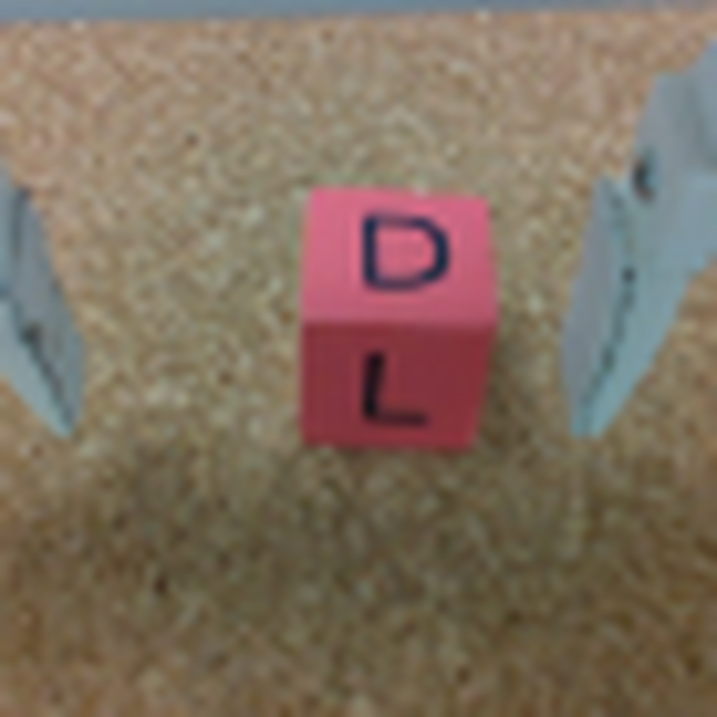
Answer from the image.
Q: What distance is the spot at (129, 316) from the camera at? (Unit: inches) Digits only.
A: 9.1
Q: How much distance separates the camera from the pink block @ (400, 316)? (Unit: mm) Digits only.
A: 183
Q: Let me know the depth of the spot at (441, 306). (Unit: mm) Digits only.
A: 184
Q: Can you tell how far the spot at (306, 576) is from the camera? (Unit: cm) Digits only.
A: 19.3
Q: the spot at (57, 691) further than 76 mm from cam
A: Yes
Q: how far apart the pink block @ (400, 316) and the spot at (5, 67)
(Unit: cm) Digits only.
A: 15.6
